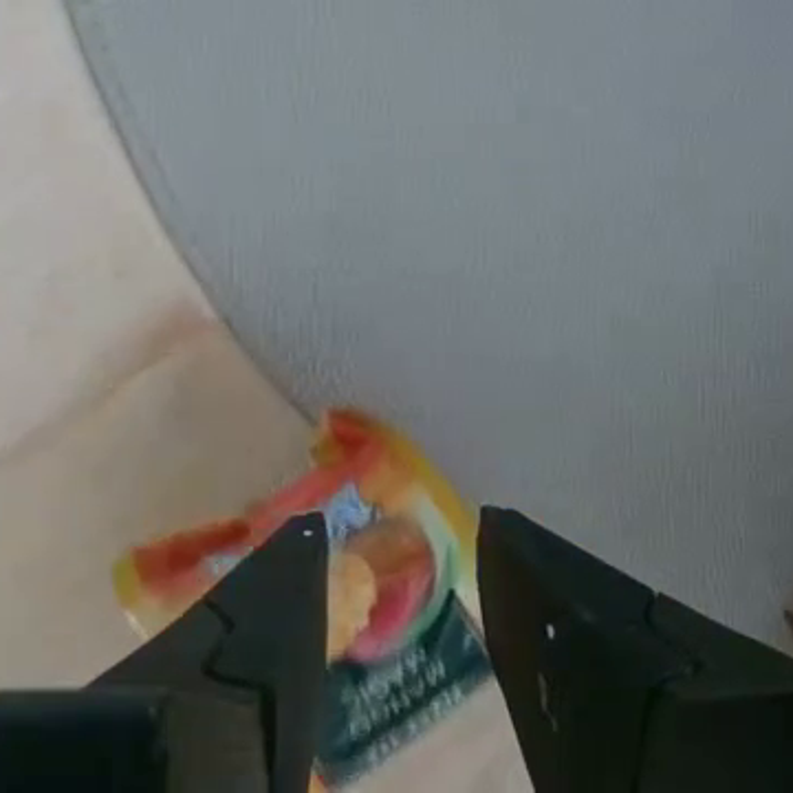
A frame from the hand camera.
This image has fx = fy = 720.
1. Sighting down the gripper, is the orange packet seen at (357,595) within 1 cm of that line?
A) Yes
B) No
B)
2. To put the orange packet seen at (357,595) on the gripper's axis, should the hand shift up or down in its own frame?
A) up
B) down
B)
